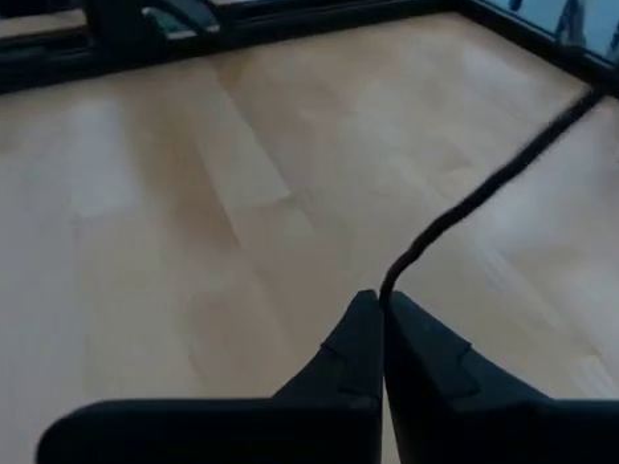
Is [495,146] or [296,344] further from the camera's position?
[495,146]

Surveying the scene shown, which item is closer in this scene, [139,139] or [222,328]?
[222,328]

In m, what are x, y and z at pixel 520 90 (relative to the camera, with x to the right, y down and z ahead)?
(0.184, -0.123, 0.361)

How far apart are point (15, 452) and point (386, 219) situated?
0.205m

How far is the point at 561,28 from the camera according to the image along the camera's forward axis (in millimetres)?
396

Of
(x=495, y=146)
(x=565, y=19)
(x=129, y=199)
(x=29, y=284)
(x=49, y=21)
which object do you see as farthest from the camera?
(x=49, y=21)

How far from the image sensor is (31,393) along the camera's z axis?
0.193 metres

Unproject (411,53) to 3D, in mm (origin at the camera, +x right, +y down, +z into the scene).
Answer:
(100, -174, 415)

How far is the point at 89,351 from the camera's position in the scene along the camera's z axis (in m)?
0.206

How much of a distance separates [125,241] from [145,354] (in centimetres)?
7.8

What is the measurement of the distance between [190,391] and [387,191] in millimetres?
164

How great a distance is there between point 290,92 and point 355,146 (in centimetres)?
9.5

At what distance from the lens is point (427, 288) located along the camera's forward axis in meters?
0.222

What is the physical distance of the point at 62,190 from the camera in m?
0.289

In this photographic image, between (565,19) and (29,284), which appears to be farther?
(565,19)

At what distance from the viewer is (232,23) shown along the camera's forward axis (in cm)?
42.6

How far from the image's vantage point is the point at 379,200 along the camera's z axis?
0.270 meters

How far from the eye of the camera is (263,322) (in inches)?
8.35

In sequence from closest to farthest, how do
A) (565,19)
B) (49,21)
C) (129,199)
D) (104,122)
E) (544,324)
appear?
(544,324), (129,199), (104,122), (565,19), (49,21)

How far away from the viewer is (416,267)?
23.2 centimetres

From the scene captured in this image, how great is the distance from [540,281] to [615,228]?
2.83 inches

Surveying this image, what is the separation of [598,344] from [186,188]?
24.9cm

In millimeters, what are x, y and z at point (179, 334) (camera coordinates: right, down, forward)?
(-61, 49, 210)
